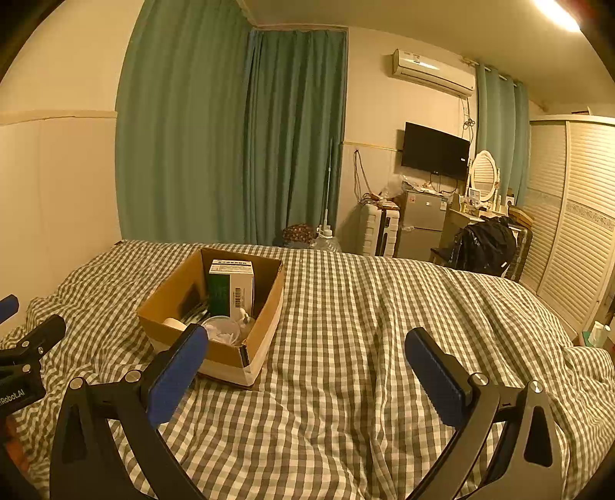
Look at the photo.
<question>which is deeper the open cardboard box at (180, 296) or the white suitcase at (379, 230)
Reply in plain English.</question>
<answer>It would be the white suitcase.</answer>
<question>What distance separates the point at (448, 128) from the camera? (Unit: metres) Round it. Reply in plain English.</question>
<answer>Depth: 1.8 m.</answer>
<question>Do you think the checked bedspread at (365, 307) or the small fridge at (421, 225) is closer to the camera? Reply in plain English.</question>
<answer>The checked bedspread is closer.</answer>
<question>Kindly provide the distance between the checked bedspread at (365, 307) and the small fridge at (421, 225). (Unit: metres) Round it. Reply in plain English.</question>
<answer>They're about 1.6 m apart.</answer>
<question>What's the depth of the black bag at (486, 240) in this frame? (Unit: metres) Round it. Reply in plain English.</question>
<answer>1.1 m, roughly.</answer>
